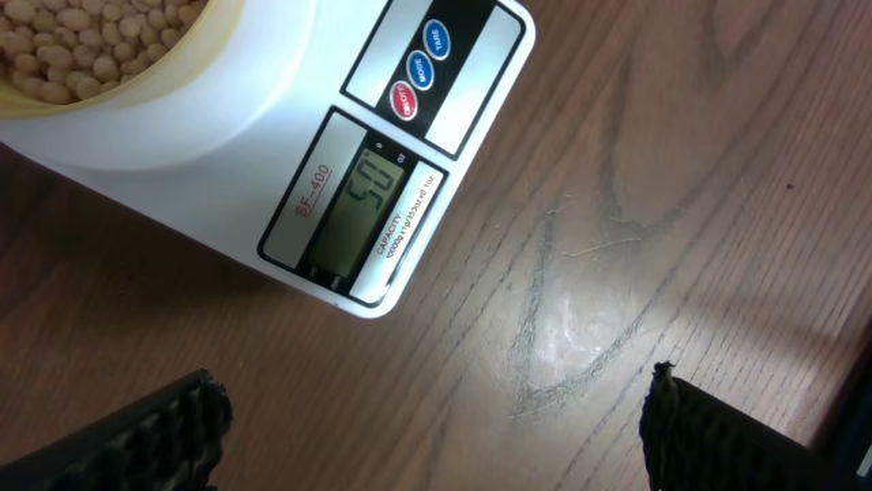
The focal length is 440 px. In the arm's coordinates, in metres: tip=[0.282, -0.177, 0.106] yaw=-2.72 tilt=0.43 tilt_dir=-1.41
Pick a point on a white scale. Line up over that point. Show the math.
White scale: at (316, 198)
Where the gripper would land: (408, 307)
Gap right in the picture ≈ -0.038 m
Gap up in the picture ≈ 0.049 m
Picture right, in the arm's axes = (cos(yaw), sin(yaw)) = (cos(-2.72), sin(-2.72)) = (-0.912, -0.409)
Picture up, in the arm's axes = (-sin(yaw), cos(yaw)) = (0.409, -0.912)
Move = gap right × picture right + gap up × picture up = -0.038 × (-0.912, -0.409) + 0.049 × (0.409, -0.912) = (0.055, -0.029) m
Target = tip + move = (0.282, -0.177) + (0.055, -0.029) = (0.337, -0.206) m
Length of the move = √(0.055² + (-0.029)²) = 0.062 m
Already lined up (within 0.02 m)? 0.062 ≥ 0.02, so no
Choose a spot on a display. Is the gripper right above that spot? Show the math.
Display: at (374, 183)
Where the gripper would land: (408, 307)
Gap right in the picture ≈ -0.015 m
Gap up in the picture ≈ 0.056 m
Picture right, in the arm's axes = (cos(yaw), sin(yaw)) = (cos(-2.72), sin(-2.72)) = (-0.912, -0.409)
Picture up, in the arm's axes = (-sin(yaw), cos(yaw)) = (0.409, -0.912)
Move = gap right × picture right + gap up × picture up = -0.015 × (-0.912, -0.409) + 0.056 × (0.409, -0.912) = (0.037, -0.045) m
Target = tip + move = (0.282, -0.177) + (0.037, -0.045) = (0.319, -0.222) m
Length of the move = √(0.037² + (-0.045)²) = 0.058 m
Lined up (within 0.02 m)? 0.058 ≥ 0.02, so no
